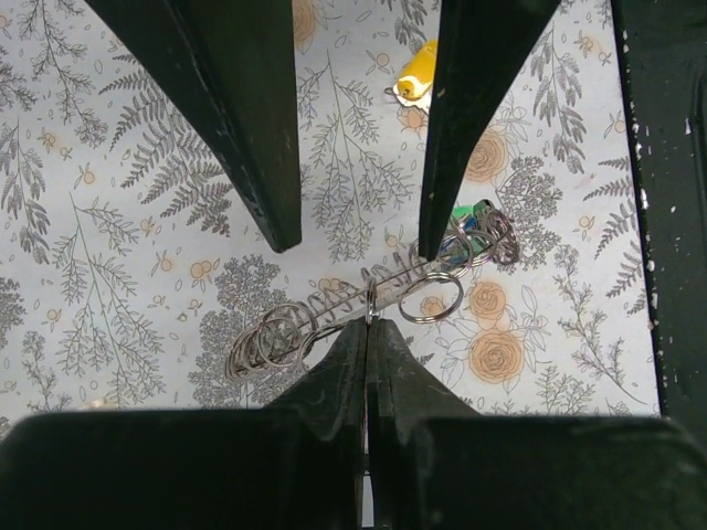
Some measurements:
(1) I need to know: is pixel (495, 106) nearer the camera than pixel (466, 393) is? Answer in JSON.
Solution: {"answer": true}
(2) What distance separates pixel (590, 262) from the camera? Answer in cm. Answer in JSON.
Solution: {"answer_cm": 33.3}
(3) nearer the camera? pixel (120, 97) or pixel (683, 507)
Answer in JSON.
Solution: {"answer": "pixel (683, 507)"}
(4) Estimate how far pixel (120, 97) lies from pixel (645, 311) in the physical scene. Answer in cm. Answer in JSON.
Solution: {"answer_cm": 41.8}
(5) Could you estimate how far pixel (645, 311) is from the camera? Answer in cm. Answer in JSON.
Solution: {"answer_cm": 32.9}
